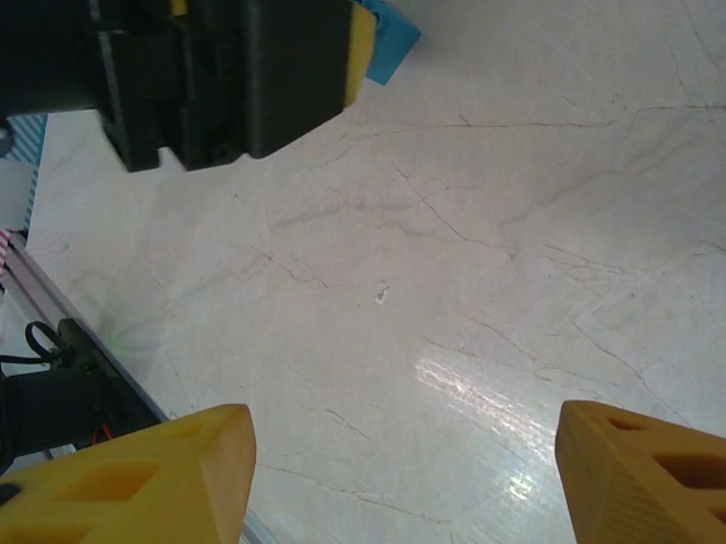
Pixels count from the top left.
**What distance along the pointing axis separates the jaws from the blue lego at pixel (397, 34)? Report lengths in inches. Round it.**
7

**In the gripper's own frame, what is the left/right and up/down move toward the blue lego at pixel (397, 34)? Report lengths in inches. Round it.**
left: 0, up: 2

